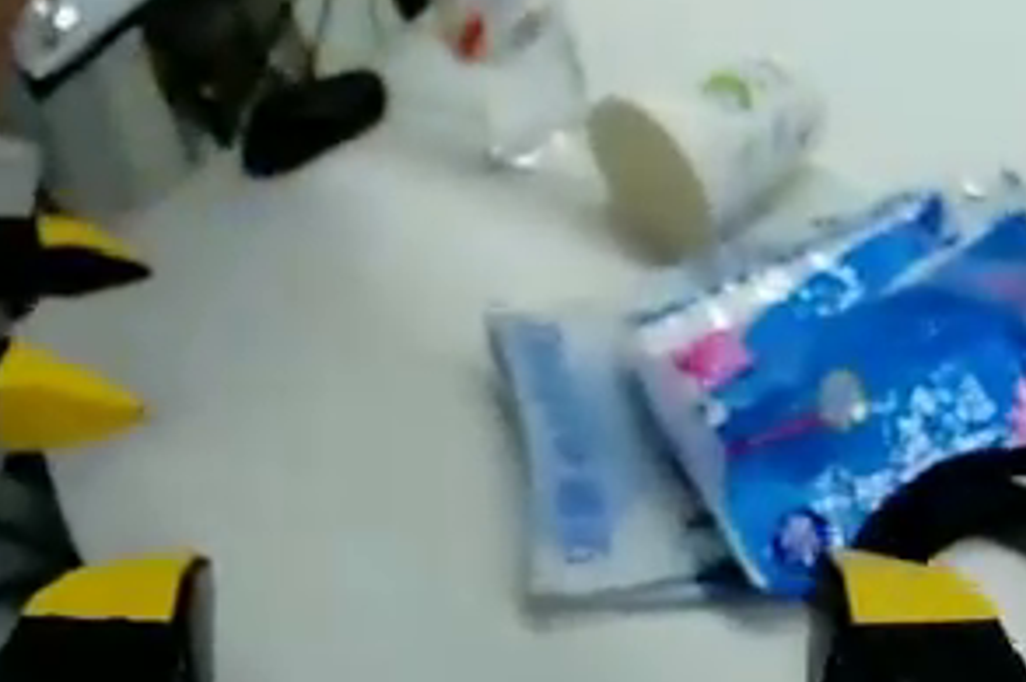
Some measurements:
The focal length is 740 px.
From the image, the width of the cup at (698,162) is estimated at 5.3cm.
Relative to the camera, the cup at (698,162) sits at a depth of 25.2cm.
